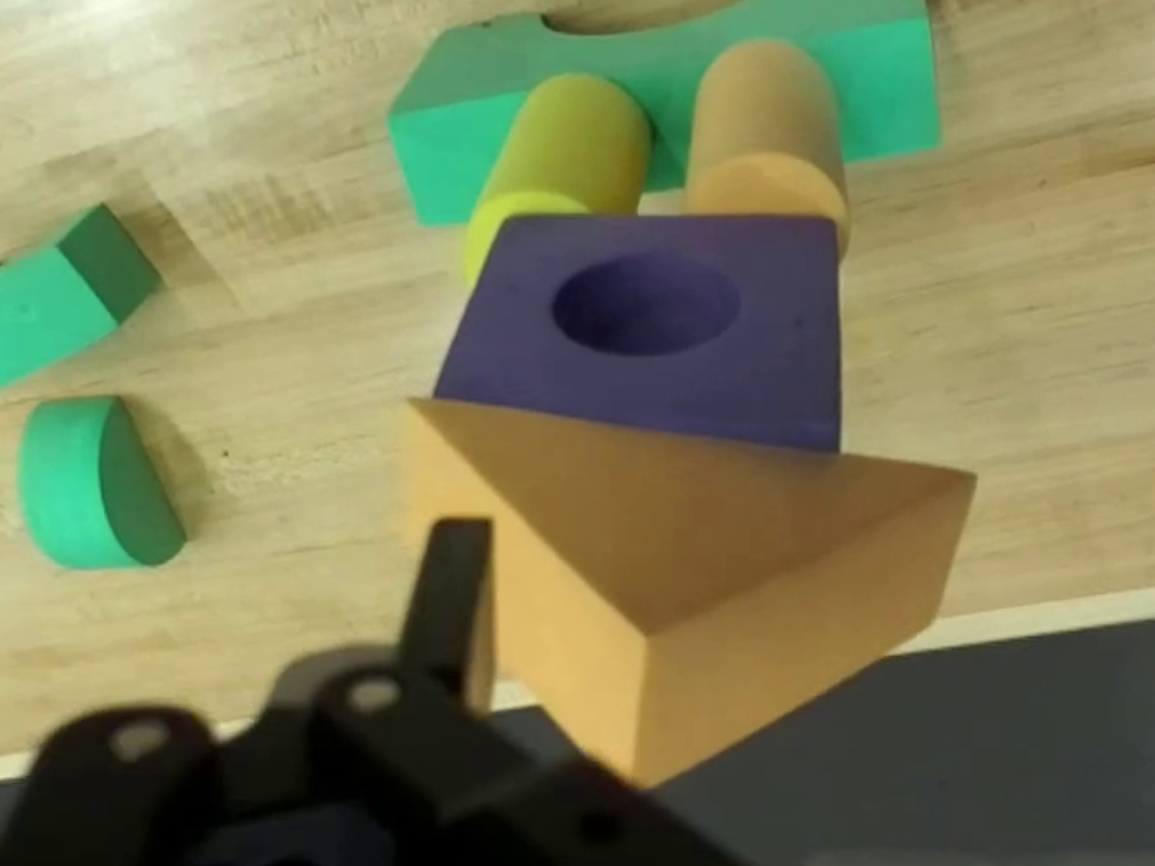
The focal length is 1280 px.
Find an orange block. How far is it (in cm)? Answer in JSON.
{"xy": [722, 569], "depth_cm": 19.7}
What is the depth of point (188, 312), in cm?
49.8
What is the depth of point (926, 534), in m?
0.221
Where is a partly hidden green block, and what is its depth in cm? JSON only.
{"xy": [49, 299], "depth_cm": 45.7}
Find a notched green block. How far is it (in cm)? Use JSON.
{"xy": [846, 4], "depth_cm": 35.0}
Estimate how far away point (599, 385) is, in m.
0.233
